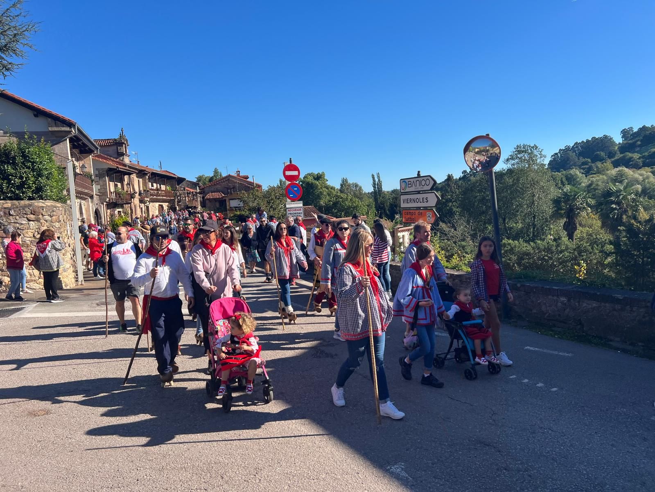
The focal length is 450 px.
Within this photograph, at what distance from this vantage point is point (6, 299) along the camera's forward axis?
10688mm

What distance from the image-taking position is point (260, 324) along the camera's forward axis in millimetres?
7844

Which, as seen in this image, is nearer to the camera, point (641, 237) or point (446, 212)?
point (641, 237)

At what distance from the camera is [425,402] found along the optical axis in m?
4.52

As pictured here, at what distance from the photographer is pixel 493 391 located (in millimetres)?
4754

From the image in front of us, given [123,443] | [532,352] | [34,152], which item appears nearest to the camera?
[123,443]

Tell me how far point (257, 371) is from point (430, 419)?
1.94 metres

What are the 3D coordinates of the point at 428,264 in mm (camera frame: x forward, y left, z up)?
(4828, -1071, -199)

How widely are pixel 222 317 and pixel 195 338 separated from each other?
2.42 m

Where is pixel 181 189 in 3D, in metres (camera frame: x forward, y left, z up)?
(68.06, 21.87, 8.46)

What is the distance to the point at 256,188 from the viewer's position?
27.4m

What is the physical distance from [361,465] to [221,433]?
4.31ft

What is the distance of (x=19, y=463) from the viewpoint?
141 inches

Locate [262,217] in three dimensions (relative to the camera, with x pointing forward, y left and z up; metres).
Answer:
(14.05, 2.01, 0.88)

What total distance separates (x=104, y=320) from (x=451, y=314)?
21.2 feet

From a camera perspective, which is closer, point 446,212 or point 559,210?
point 559,210

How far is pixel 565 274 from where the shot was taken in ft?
25.9

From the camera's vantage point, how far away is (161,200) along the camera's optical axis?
56.8 meters

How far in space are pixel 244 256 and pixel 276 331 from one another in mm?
8830

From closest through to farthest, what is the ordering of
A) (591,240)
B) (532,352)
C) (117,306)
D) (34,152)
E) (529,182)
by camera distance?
(532,352), (117,306), (34,152), (591,240), (529,182)

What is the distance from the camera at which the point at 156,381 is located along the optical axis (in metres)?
5.30

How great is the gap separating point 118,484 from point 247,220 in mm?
13614
